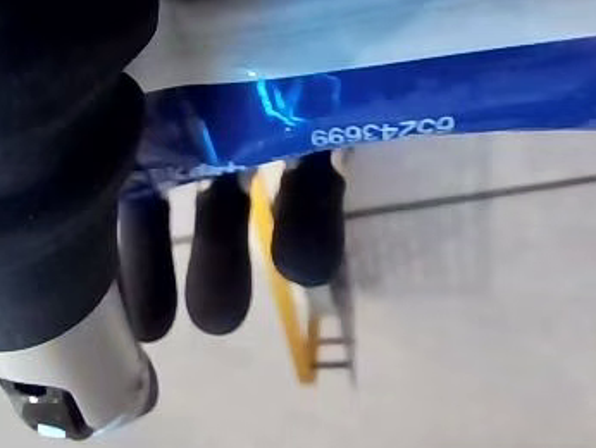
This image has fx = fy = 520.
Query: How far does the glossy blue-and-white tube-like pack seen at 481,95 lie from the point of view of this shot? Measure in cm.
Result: 8.6 centimeters
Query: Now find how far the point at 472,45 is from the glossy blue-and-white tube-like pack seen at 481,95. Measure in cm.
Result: 1.1 centimeters
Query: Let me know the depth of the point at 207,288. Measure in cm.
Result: 14.5 centimeters
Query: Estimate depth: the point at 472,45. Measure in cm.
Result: 7.7 centimeters
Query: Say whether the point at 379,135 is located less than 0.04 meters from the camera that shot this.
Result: No
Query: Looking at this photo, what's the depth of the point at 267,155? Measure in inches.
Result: 3.7 inches
